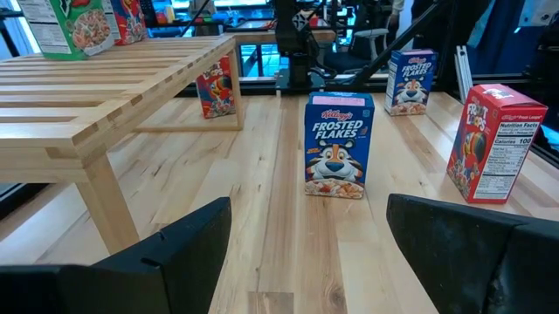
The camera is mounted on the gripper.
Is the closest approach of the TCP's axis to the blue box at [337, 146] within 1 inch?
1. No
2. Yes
1
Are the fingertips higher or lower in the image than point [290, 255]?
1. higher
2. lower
1
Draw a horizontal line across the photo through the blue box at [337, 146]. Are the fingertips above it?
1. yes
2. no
2
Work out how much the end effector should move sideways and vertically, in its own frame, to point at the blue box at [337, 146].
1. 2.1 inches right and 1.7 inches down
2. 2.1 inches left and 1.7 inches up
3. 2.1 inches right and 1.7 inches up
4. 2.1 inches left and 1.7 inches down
1
